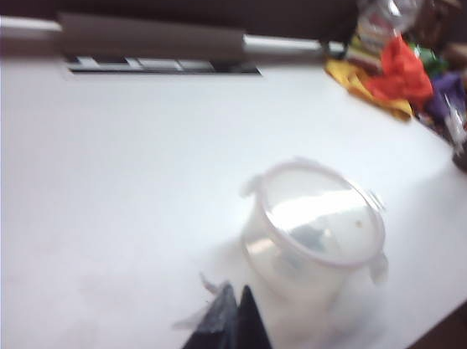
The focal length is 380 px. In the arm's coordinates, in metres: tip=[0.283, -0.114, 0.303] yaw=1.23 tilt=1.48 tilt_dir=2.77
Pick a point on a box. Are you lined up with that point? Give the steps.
Box: pixel (314, 236)
Spot straight below the gripper: below the image
Gap right in the image ≈ 0.123 m
Gap up in the image ≈ 0.236 m
Image right, in the arm's axes = (cos(yaw), sin(yaw)) = (cos(1.23), sin(1.23)) = (0.334, 0.942)
Image up, in the arm's axes = (-sin(yaw), cos(yaw)) = (-0.942, 0.334)
Move = gap right × image right + gap up × image up = 0.123 × (0.334, 0.942) + 0.236 × (-0.942, 0.334) = (-0.181, 0.195) m
Target = tip + move = (0.283, -0.114) + (-0.181, 0.195) = (0.102, 0.081) m
Distance to move = √((-0.181)² + 0.195²) = 0.266 m
Lined up (within 0.02 m)? 0.266 ≥ 0.02, so no
